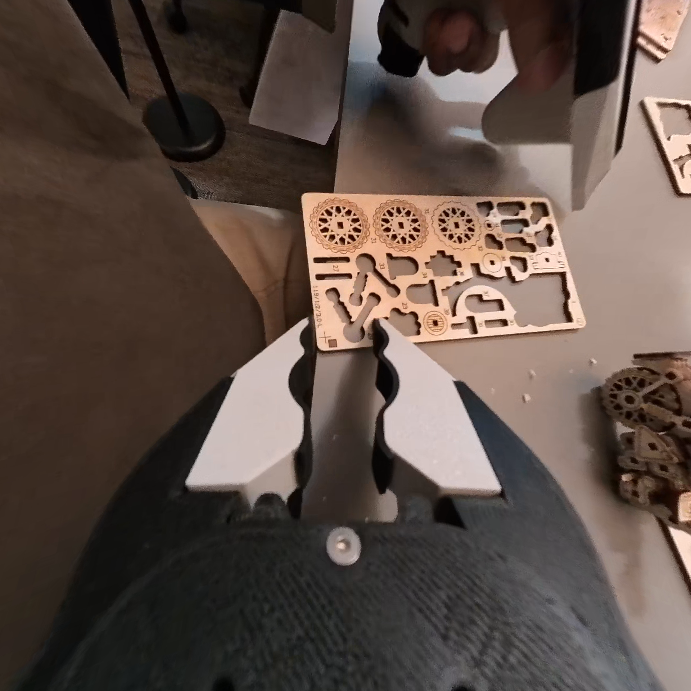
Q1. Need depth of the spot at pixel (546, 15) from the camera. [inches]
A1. 4.9 inches

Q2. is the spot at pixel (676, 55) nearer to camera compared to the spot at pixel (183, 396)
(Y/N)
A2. N

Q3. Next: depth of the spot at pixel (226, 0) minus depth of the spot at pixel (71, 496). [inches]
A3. 39.2 inches

